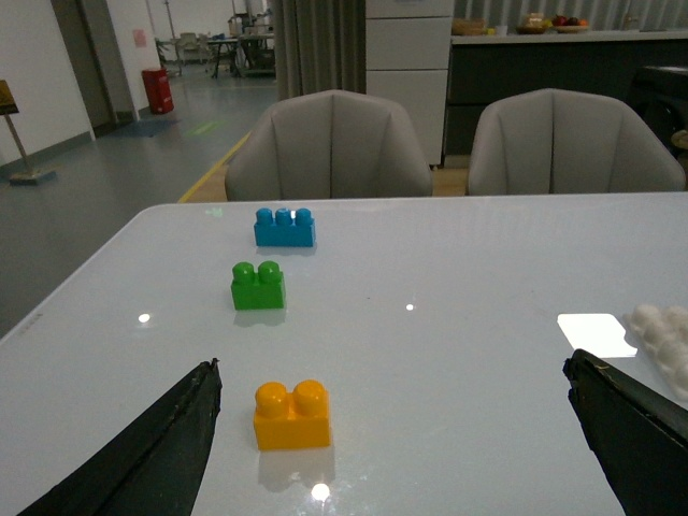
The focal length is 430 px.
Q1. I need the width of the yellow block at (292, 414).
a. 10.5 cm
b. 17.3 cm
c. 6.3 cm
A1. c. 6.3 cm

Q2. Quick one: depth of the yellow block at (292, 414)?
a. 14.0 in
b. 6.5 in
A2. a. 14.0 in

